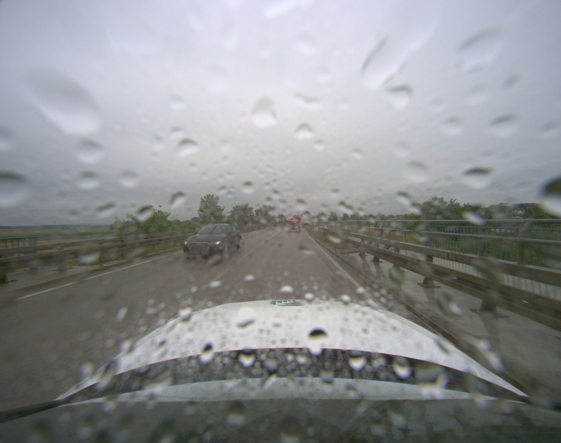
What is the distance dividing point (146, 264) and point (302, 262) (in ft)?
18.9

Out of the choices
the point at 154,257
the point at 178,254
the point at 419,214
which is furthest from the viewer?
the point at 419,214

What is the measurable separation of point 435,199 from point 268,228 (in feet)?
121

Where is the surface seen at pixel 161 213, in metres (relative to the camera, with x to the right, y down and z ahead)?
(-10.35, -0.59, 17.71)

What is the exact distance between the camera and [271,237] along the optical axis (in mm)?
20445

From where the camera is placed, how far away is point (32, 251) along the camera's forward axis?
5.63 metres

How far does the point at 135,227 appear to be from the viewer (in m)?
15.8

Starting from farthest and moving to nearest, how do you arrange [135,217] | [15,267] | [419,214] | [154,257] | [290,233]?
[419,214], [290,233], [135,217], [154,257], [15,267]

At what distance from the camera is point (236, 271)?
661 centimetres

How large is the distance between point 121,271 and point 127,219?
1125 cm

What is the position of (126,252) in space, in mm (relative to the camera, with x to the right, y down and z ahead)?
(-6561, 1306, 8721)

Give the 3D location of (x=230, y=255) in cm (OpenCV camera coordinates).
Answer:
(-251, 160, 971)

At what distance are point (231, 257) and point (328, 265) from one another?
163 inches

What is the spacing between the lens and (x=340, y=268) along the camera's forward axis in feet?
22.3

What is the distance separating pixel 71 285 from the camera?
5205 mm

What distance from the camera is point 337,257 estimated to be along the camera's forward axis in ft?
28.7

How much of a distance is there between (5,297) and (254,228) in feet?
99.8

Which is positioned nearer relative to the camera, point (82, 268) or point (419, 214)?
point (82, 268)

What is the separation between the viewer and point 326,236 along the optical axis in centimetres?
1589

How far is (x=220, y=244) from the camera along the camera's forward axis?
30.8 ft

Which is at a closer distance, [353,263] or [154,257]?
[353,263]

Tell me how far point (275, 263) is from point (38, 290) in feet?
19.8

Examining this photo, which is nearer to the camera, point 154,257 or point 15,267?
point 15,267
